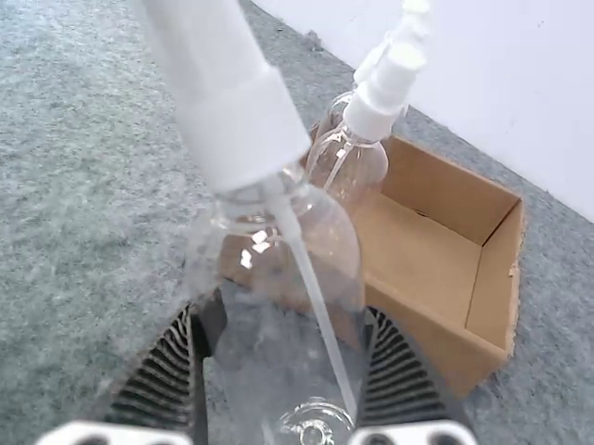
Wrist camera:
Operator: The bottle @ (279, 269) is how far from the camera, in mm?
Robot: 97 millimetres
Operator: I'd like the distance from the camera to pixel (205, 154). Measure in mm.
Robot: 84 millimetres
Operator: Which of pixel (419, 387) or pixel (342, 56) is the shorter distance from the camera?
Robot: pixel (419, 387)
Operator: distance camera pixel (507, 285)
Measure in mm.
Robot: 245 millimetres
Operator: Depth reading at pixel (146, 64), in mm?
Robot: 410 millimetres
Operator: Depth of pixel (247, 195) from the viewer, in mm?
Robot: 89 millimetres
